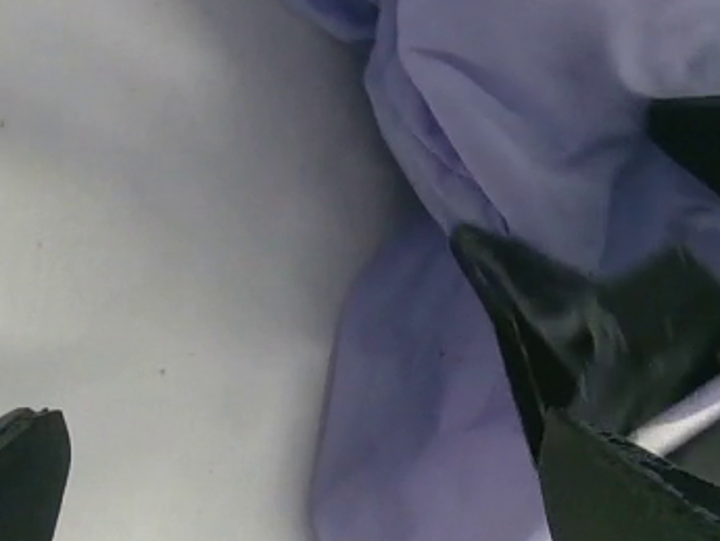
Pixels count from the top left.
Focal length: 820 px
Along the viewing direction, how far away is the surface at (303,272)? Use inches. 10.4 in.
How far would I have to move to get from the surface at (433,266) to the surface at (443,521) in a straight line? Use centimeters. 8.5 cm.
